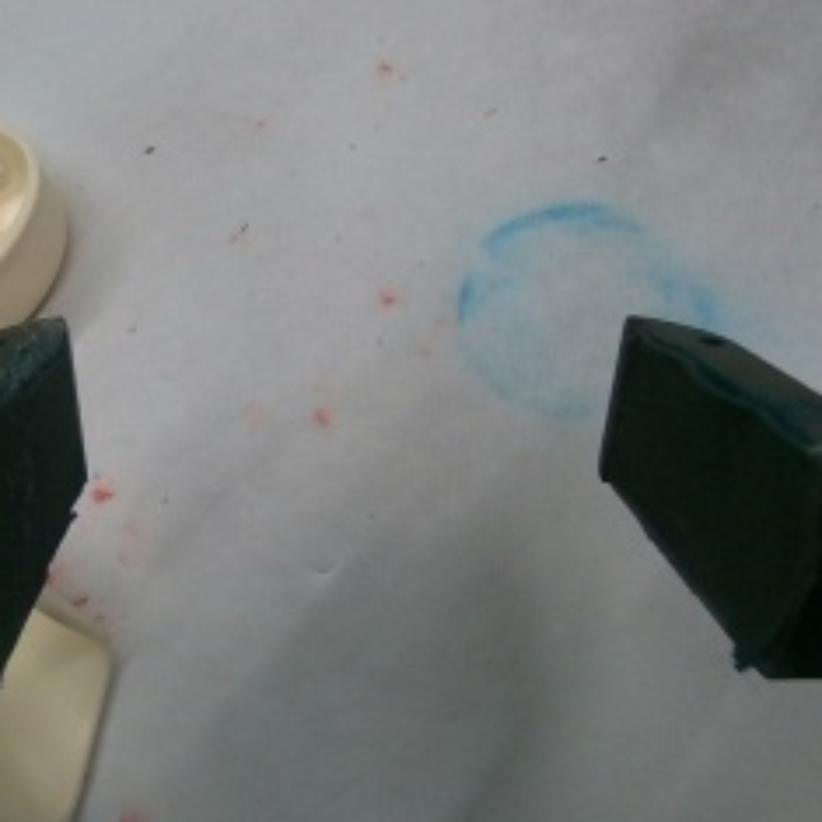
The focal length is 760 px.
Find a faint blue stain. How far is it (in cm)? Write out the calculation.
Pixel: (575, 267)
Edge pixels: (473, 370), (658, 243)
Span in the image = sqrt((658 - 473)**2 + (370 - 243)**2) = 224 px
Real span ~ 4.4 cm
Distance from the camera = focal length * real span / span in the image = 760 * 4.4 / 224 = 14.9 cm
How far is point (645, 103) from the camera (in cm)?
16.4
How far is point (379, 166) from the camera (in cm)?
17.5
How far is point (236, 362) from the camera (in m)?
0.158
